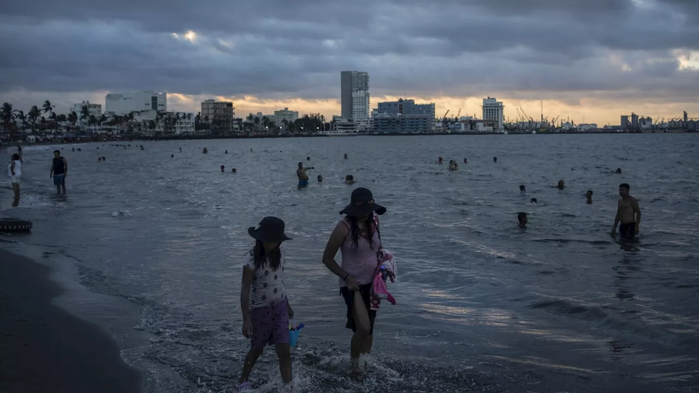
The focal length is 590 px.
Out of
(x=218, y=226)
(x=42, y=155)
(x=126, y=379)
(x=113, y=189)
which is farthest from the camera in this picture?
(x=42, y=155)

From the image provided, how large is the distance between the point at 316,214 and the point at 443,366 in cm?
1376

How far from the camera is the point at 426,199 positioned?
84.0 feet

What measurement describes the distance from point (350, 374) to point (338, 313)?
7.37 feet

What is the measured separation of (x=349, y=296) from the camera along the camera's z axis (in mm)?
5449

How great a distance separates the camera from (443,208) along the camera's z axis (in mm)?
22359

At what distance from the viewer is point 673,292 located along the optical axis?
9508 millimetres

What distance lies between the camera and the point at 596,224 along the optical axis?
17406mm

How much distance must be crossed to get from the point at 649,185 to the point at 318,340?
104 ft

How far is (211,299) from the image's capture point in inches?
342

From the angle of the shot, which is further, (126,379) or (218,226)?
(218,226)

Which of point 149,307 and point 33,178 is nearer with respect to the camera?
point 149,307

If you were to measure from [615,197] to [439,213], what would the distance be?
403 inches

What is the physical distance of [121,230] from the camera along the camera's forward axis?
50.3 feet

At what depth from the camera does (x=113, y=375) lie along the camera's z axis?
5688 mm

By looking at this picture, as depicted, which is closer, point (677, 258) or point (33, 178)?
point (677, 258)

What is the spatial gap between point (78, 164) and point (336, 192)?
122 ft

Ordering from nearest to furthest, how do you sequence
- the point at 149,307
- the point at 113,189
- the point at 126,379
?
the point at 126,379
the point at 149,307
the point at 113,189

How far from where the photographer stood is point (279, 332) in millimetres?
5160

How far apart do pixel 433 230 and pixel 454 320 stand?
8695 millimetres

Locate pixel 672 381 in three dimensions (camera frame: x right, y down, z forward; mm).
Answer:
(3247, 1858, 5914)

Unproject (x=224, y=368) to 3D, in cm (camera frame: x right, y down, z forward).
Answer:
(-129, 178, 609)

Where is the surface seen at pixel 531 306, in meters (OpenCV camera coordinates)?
(2.70, 1.64, 8.75)
